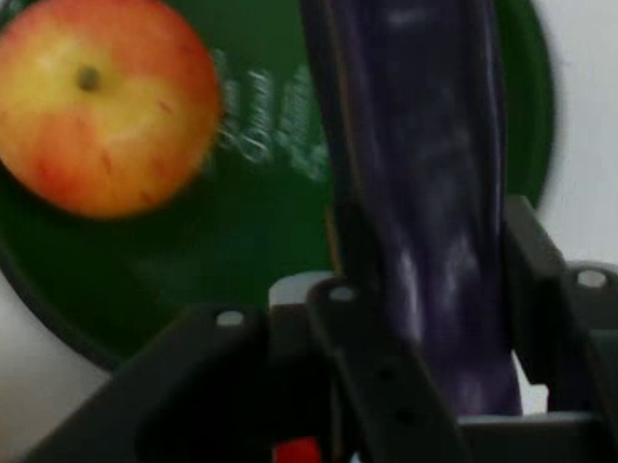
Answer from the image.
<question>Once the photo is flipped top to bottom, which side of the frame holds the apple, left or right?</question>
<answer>Left.</answer>
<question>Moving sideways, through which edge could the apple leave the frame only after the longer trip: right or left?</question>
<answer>Right.</answer>
